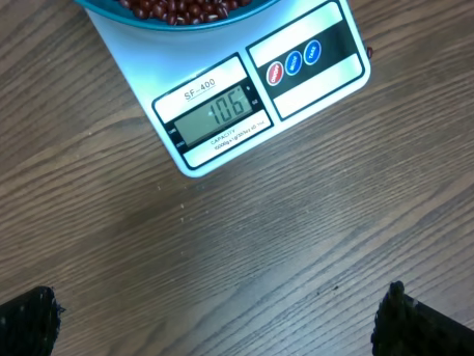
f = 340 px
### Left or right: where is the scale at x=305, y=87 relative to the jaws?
The scale at x=305, y=87? right.

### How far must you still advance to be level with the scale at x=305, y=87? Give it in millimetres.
About 170 mm along the axis.

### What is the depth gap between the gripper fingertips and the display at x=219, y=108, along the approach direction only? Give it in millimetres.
About 163 mm.

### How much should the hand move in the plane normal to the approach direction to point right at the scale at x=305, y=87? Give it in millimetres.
Move the gripper 57 mm right and 32 mm up.

